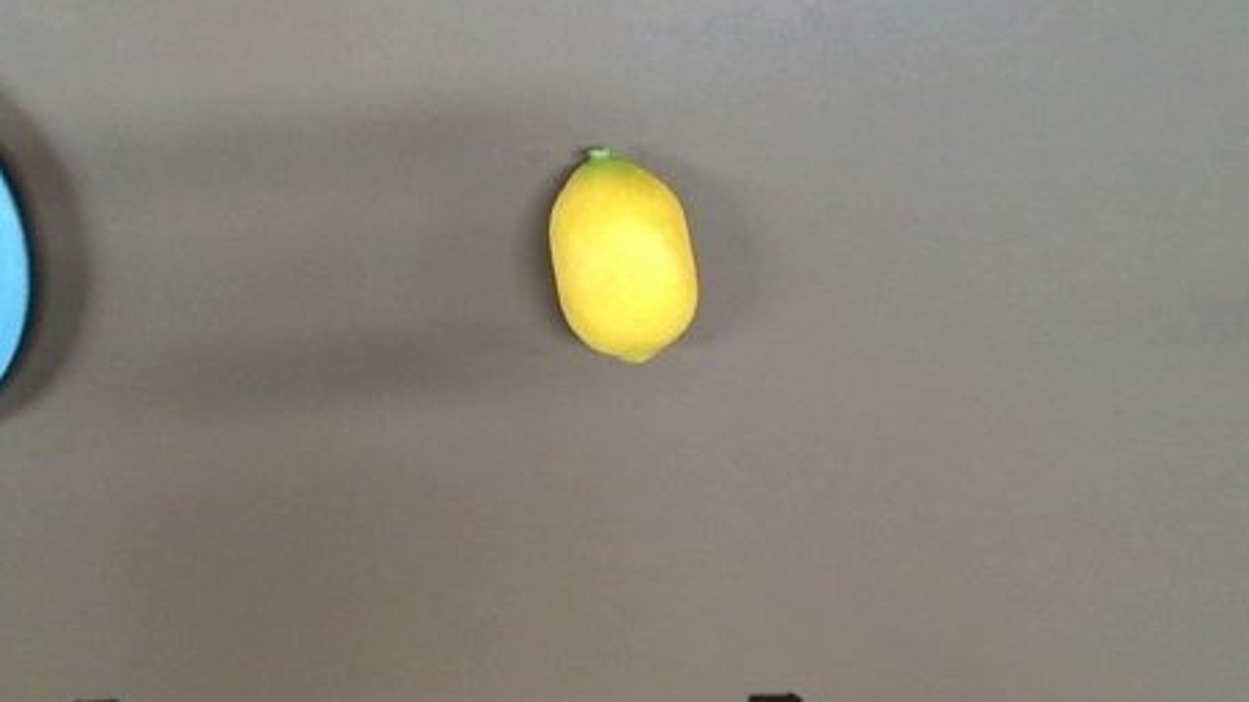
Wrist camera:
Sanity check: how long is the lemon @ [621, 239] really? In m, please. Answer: 0.092m.
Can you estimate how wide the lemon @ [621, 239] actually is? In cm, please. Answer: 5.8cm.
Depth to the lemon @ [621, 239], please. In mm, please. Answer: 427mm.
